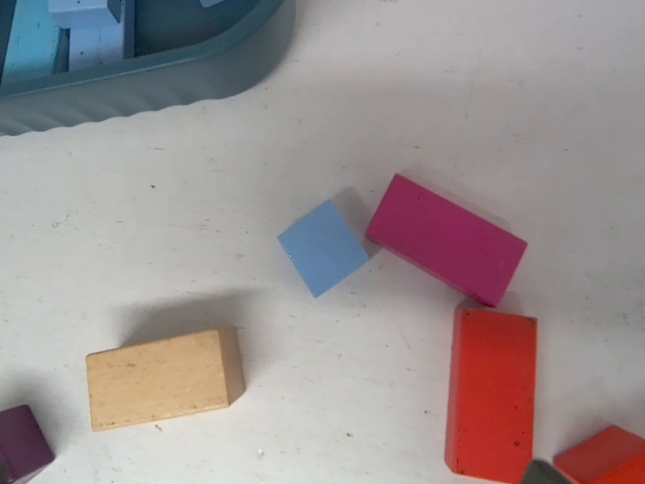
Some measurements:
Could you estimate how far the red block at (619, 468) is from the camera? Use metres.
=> approx. 0.170 m
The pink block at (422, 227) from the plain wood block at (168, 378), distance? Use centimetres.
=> approx. 12.1 cm
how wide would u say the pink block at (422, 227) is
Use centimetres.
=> approx. 3.0 cm
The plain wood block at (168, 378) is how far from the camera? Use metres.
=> approx. 0.198 m
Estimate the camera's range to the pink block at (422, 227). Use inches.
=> approx. 8.2 in
